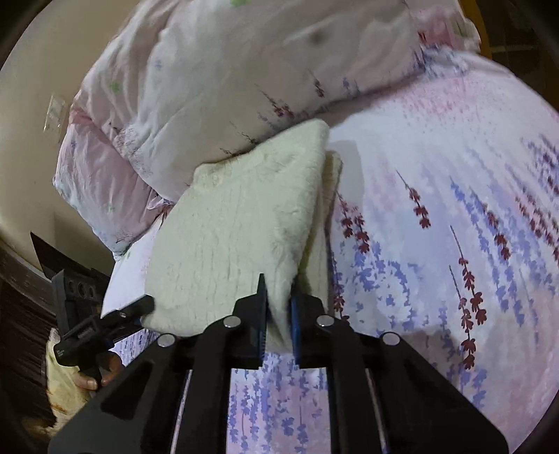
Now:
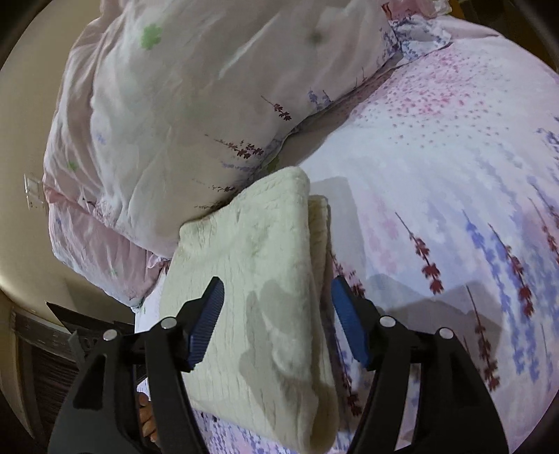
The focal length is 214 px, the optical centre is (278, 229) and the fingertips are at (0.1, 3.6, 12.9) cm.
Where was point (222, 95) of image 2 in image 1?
[279, 59]
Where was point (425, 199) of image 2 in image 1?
[420, 164]
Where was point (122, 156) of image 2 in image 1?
[173, 84]
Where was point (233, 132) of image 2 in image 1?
[277, 90]
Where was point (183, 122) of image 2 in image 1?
[242, 69]
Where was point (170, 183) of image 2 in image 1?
[207, 119]
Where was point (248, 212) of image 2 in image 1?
[271, 153]
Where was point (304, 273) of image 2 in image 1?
[314, 195]
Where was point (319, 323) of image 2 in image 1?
[324, 233]
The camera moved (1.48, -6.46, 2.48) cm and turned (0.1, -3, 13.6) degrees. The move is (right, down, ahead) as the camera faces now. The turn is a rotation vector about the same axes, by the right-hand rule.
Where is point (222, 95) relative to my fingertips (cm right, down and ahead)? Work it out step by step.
Same point in image 1: (279, 59)
Lens distortion: too large to triangulate
Depth: about 15.1 cm
Right of the camera: about -4.8 cm
Down from the camera: about -11.4 cm
Offset = (right, down, depth) - fingertips = (-4.8, -11.4, 15.1) - (0.1, 3.6, 12.9) = (-4.9, -15.0, 2.2) cm
Between the fingers? no
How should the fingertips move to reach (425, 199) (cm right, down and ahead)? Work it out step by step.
Same point in image 1: (420, 164)
Lens distortion: too large to triangulate
Depth: about 12.0 cm
Right of the camera: about 10.0 cm
Down from the camera: about -2.1 cm
Offset = (right, down, depth) - fingertips = (10.0, -2.1, 12.0) - (0.1, 3.6, 12.9) = (9.9, -5.7, -0.9) cm
Between the fingers? no
